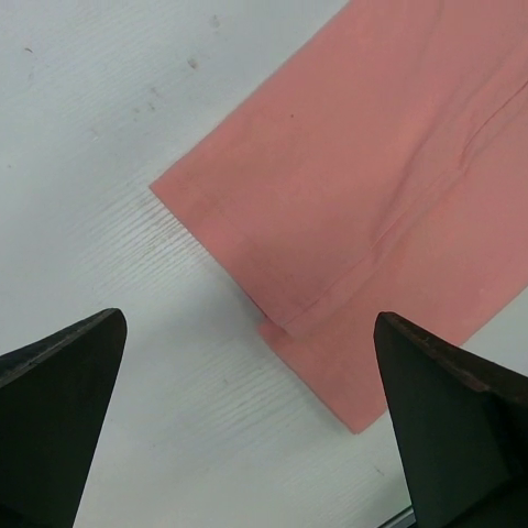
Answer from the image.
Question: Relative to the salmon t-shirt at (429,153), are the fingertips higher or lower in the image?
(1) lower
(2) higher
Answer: (1)

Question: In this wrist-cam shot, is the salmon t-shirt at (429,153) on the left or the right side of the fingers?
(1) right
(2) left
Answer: (1)

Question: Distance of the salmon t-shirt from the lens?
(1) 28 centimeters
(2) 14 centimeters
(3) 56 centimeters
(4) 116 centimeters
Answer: (1)

